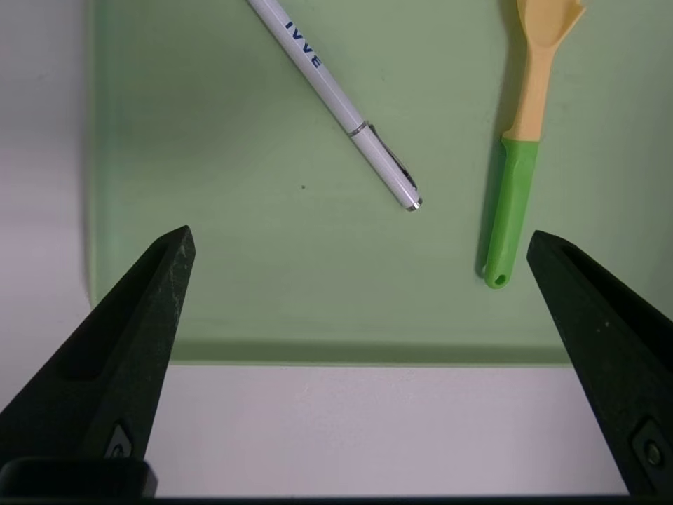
Which of the spot at pixel (301, 365) and the pen located at (336, 98) is the camera farther from?
The spot at pixel (301, 365).
what's the real distance the spot at pixel (24, 352) to the pen located at (336, 98)
Answer in cm.
Approximately 18.2 cm.
Which has the larger distance to the camera, the spot at pixel (409, 72) or the spot at pixel (605, 139)?
The spot at pixel (605, 139).
How far back from the lens is the spot at pixel (173, 425), in cm?
Approximately 23.3 cm.
What's the distance between the spot at pixel (605, 139) and the spot at pixel (496, 257), in cm?
Approximately 8.6 cm.
Kindly provide the distance between the spot at pixel (313, 311) and the spot at pixel (173, 425). Answer in cm.
Approximately 9.5 cm.
In three-dimensional space, how far apart are the spot at pixel (409, 72) and the spot at pixel (301, 365), in cm?
Approximately 15.2 cm.
Depth estimate for the spot at pixel (496, 257), please. Answer in cm.
Approximately 23.3 cm.
